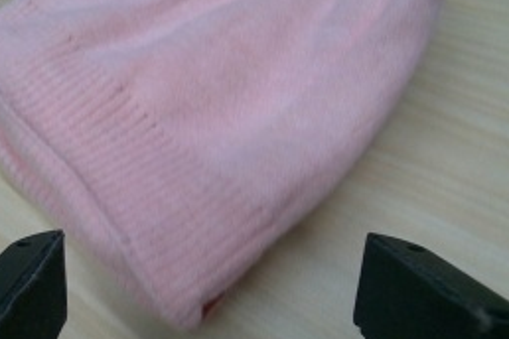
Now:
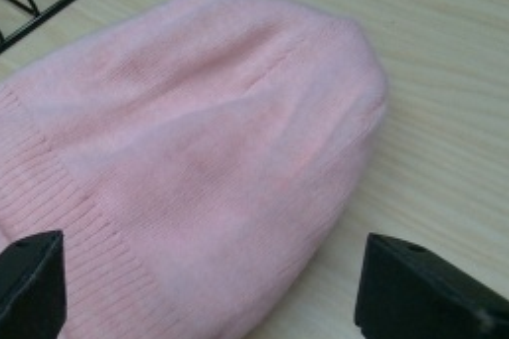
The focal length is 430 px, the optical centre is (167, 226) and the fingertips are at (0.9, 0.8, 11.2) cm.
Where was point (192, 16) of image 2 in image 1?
out of view
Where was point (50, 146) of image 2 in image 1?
[77, 45]
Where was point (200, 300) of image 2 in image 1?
[263, 167]
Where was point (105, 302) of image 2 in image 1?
[151, 188]
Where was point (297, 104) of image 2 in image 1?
out of view
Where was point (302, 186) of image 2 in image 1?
[366, 47]
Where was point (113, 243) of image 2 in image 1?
[153, 135]
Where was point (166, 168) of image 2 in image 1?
[208, 52]
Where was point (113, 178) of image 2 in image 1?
[150, 66]
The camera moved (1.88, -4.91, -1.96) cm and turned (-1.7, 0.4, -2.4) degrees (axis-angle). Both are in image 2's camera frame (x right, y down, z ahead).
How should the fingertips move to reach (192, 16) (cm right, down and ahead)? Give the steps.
In image 1: out of view, so can't triangulate
Depth by eye ~ 21.6 cm
Right of the camera = (x - centre x) * depth / focal length = (192 - 167) * 21.6 / 430 = 1.3 cm
Down from the camera = (y - centre y) * depth / focal length = (16 - 226) * 21.6 / 430 = -10.5 cm
Offset = (right, down, depth) - fingertips = (1.3, -10.5, 21.6) - (0.9, 0.8, 11.2) = (0.4, -11.3, 10.4) cm
Would the fingertips close on that exact spot? no
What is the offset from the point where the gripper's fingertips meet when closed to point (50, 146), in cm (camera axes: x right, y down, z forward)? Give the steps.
In image 1: (77, 45)
Lens distortion: small
Without the rotation = (77, 45) rotated by (1.7, -0.4, 2.4) degrees = (81, 26)
Parallax in y = 26 - 146 = -120 px
Pixels from centre = 26 - 226 = -200 px
Depth = (focal length * move down - pixels from centre * move ahead) / parallax = (430 * (-4.91) - (-200) * (-1.96)) / (-120) = (-2111.3 - 392) / (-120) = -2503.3 / (-120) = 20.9 cm
Right of the camera = (x - centre x) * depth / focal length = (50 - 167) * 20.9 / 430 = -5.7 cm
Down from the camera = (y - centre y) * depth / focal length = (146 - 226) * 20.9 / 430 = -3.9 cm
Offset = (right, down, depth) - fingertips = (-5.7, -3.9, 20.9) - (0.9, 0.8, 11.2) = (-6.6, -4.7, 9.7) cm
Would the fingertips close on that exact spot? no
